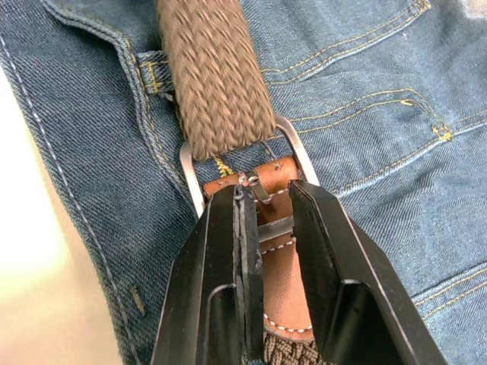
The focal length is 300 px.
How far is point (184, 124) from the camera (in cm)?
10.6
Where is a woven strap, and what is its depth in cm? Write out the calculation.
Position in the image: (222, 98)
Endpoints: (173, 81), (257, 60)
Apparent size = √((257 - 173)² + (81 - 60)²) = 87 px
Actual size ≈ 3.1 cm
Distance from the camera = focal length × actual size / apparent size = 300 × 3.1 / 87 = 10.7 cm
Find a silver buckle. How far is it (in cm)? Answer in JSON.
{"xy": [284, 125], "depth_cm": 12.0}
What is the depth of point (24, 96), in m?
0.099
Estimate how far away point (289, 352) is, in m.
0.092
